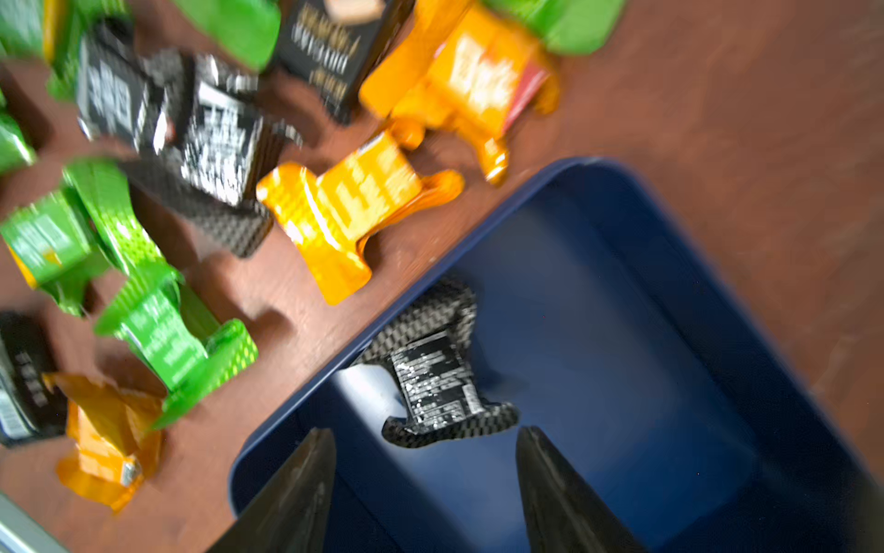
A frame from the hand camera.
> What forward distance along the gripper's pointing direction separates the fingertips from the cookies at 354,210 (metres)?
0.078 m along the approach axis.
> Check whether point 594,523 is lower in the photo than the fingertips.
Yes.
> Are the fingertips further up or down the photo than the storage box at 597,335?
In the photo, the fingertips appear further down.
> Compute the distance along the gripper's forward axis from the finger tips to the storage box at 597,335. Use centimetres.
About 6.5 cm along the axis.
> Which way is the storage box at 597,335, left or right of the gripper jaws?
The storage box at 597,335? right.
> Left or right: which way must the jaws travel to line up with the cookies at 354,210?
I'd say left.
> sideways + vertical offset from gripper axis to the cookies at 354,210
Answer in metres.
Move 0.037 m left and 0.047 m up.
